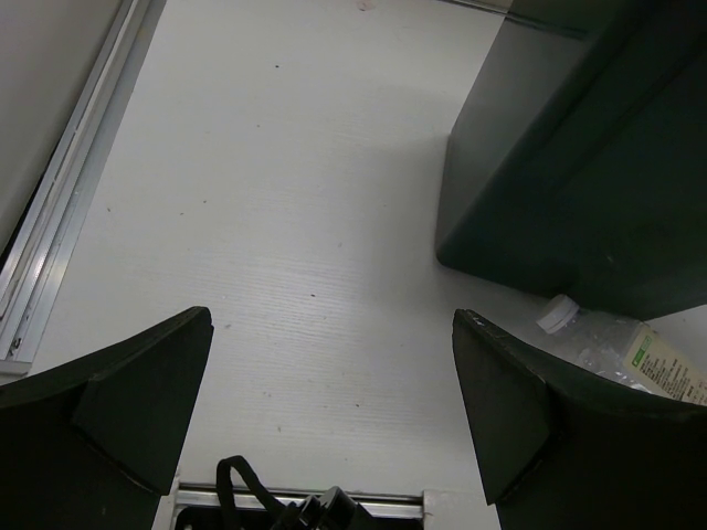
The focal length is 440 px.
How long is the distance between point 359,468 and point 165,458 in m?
0.30

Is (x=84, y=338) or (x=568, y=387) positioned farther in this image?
(x=84, y=338)

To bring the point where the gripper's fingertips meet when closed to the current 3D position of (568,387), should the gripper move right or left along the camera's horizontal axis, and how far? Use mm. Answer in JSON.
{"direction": "right", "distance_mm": 46}

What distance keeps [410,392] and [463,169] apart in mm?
225

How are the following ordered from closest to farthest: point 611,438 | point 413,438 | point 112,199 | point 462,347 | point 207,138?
1. point 611,438
2. point 462,347
3. point 413,438
4. point 112,199
5. point 207,138

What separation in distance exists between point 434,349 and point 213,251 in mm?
242

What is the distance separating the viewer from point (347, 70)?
573mm

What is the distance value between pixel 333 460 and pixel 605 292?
12.30 inches

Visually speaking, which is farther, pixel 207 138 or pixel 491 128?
pixel 207 138

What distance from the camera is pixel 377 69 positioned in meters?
0.58

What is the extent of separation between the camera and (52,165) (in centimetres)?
47.0

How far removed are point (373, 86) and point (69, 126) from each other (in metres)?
0.37

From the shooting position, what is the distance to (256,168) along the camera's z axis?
484 millimetres

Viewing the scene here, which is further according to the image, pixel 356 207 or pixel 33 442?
pixel 356 207

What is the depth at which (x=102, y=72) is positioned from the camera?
0.53 metres

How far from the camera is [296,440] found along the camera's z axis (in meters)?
0.38

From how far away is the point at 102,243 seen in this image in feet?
1.37

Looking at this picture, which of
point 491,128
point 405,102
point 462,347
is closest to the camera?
point 462,347

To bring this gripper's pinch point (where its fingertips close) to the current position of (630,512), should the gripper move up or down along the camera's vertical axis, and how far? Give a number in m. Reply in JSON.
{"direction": "down", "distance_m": 0.018}

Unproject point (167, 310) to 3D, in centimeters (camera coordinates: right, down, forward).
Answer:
(-16.5, 3.9, 40.2)

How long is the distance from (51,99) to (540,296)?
58.3 cm

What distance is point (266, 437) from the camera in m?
0.37

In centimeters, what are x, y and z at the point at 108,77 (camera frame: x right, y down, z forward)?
(-28.7, -23.2, 52.1)

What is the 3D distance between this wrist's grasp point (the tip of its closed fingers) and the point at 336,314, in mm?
283

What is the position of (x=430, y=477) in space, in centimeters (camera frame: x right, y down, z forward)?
(7.6, 18.6, 38.5)

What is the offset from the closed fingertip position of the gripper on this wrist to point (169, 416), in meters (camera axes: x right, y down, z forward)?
(-0.042, 0.023, -0.034)

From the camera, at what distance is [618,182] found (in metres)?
0.29
